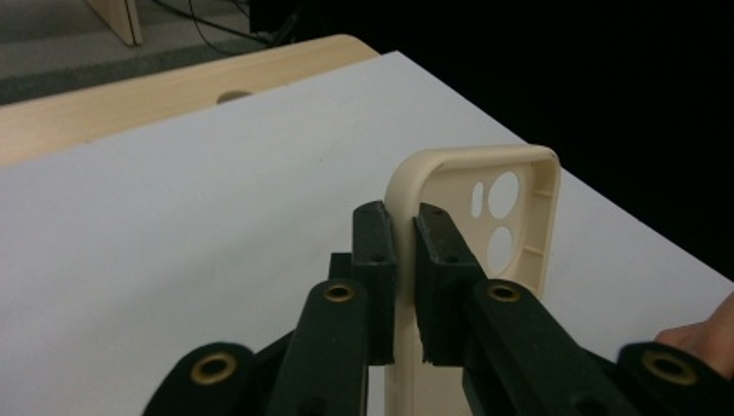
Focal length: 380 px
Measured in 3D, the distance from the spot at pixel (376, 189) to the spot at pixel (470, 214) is 8 inches.
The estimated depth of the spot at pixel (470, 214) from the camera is 6 inches.
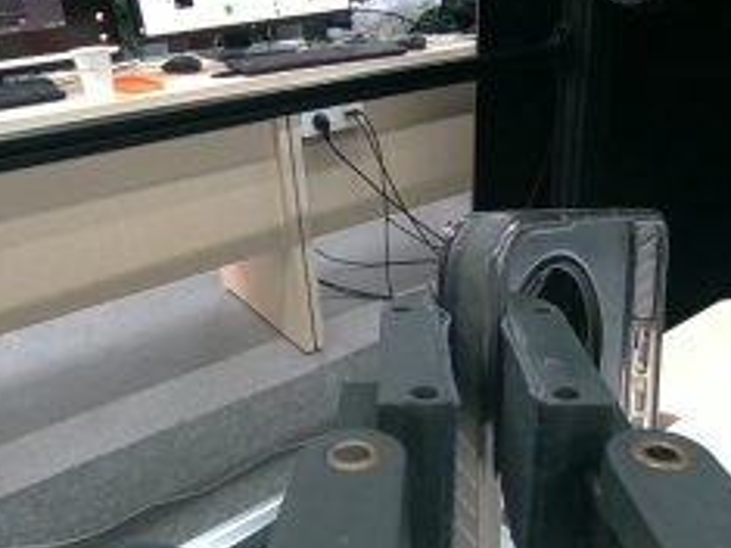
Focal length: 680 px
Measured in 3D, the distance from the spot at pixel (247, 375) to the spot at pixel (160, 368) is 10 inches.
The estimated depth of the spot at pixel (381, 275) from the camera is 88 inches.
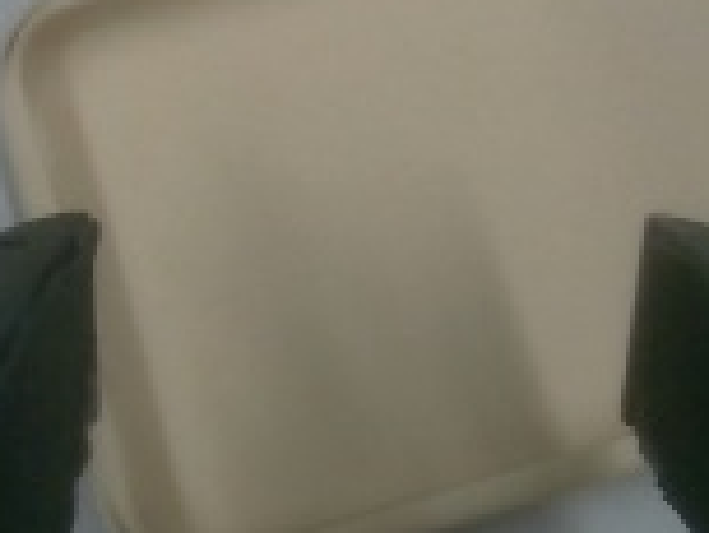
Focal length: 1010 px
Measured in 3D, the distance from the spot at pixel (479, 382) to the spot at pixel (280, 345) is 1 inch.
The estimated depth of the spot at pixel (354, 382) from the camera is 5 inches.
